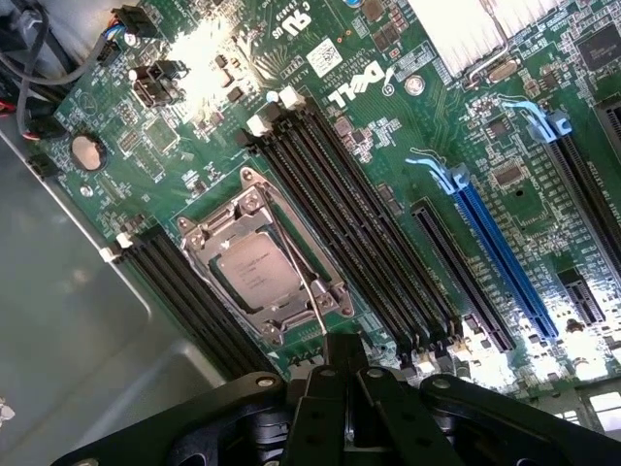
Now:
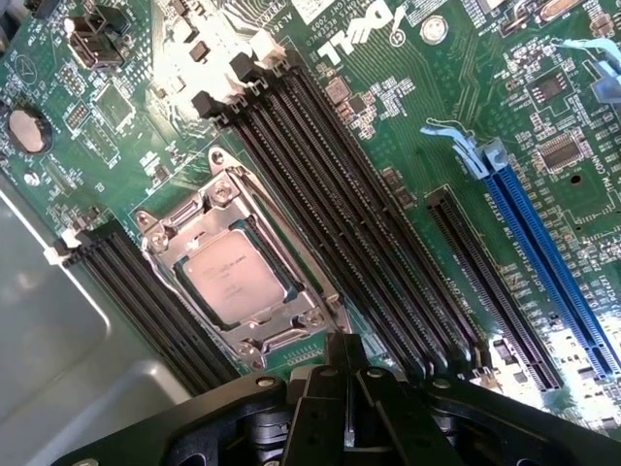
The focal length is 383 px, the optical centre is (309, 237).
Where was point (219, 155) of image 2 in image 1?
[249, 173]
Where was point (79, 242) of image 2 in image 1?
[130, 243]
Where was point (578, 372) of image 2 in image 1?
[528, 338]
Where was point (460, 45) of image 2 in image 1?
[434, 96]
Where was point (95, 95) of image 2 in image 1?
[146, 125]
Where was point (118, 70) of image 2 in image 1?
[167, 106]
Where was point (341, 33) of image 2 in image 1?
[345, 85]
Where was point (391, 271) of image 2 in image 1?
[385, 263]
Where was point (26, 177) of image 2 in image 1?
[82, 189]
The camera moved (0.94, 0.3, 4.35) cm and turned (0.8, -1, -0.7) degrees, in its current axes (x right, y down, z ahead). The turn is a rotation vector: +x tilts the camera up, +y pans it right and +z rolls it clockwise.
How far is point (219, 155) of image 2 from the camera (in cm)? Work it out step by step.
Same point in image 1: (249, 173)
Lens distortion: small
Corrected for the turn = (249, 173) rotated by (-0.8, 1, 0.7) degrees = (257, 178)
Parallax in x = 257 - 219 = 38 px
Pixels from centre = 257 - 309 = -52 px
Depth = (focal length * move right - pixels from centre * move ahead) / parallax = (383 * 0.94 - (-52) * 4.35) / 38 = (360.02 - (-226.2)) / 38 = 586.22 / 38 = 15.4 cm
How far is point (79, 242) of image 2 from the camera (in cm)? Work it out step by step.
Same point in image 1: (130, 243)
Lens distortion: small
Corrected for the turn = (130, 243) rotated by (-0.8, 1, 0.7) degrees = (138, 246)
Parallax in x = 138 - 79 = 59 px
Pixels from centre = 138 - 309 = -171 px
Depth = (focal length * move right - pixels from centre * move ahead) / parallax = (383 * 0.94 - (-171) * 4.35) / 59 = (360.02 - (-743.85)) / 59 = 1103.87 / 59 = 18.7 cm
